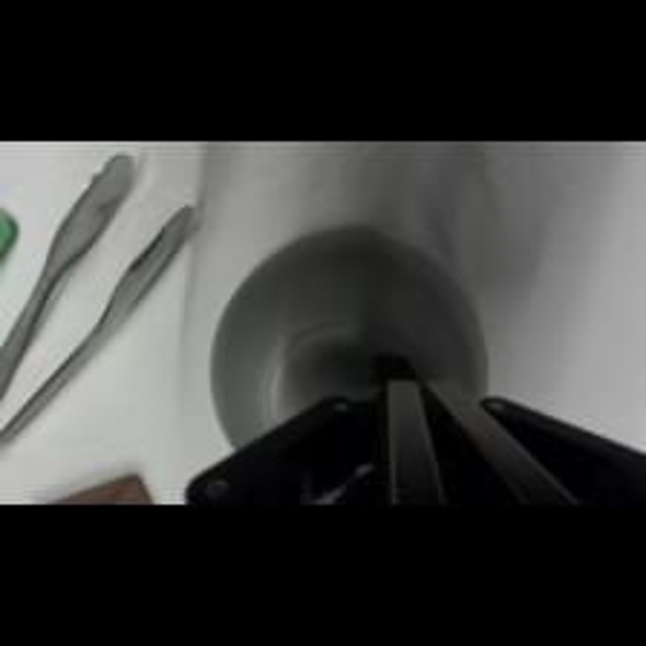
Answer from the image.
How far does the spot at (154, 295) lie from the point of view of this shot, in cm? About 22.7 centimeters.
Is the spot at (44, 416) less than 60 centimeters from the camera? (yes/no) Yes.
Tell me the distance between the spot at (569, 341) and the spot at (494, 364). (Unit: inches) About 1.9 inches.
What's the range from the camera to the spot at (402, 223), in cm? About 21.3 centimeters.
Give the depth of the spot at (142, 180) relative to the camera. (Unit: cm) About 21.8 centimeters.
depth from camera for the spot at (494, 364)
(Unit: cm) About 22.1 centimeters.
